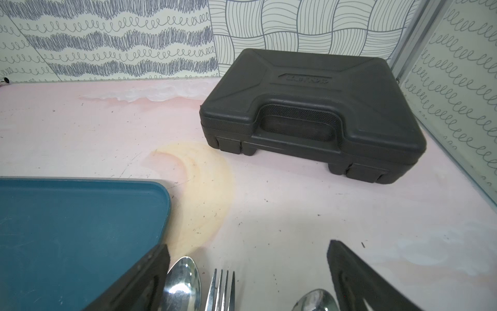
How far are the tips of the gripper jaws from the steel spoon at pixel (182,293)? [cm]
7.7 cm.
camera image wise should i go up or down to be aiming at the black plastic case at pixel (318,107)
Up.
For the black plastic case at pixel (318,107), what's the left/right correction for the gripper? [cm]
8.2 cm to the right.
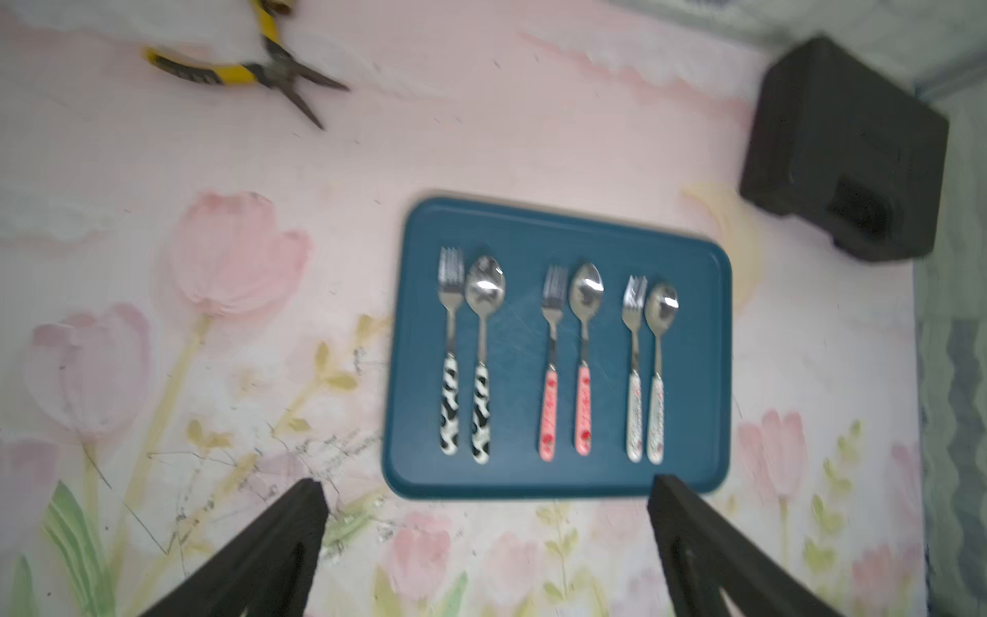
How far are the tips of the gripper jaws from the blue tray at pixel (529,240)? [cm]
29.4 cm.
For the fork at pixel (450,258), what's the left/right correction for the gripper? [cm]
3.8 cm to the left.
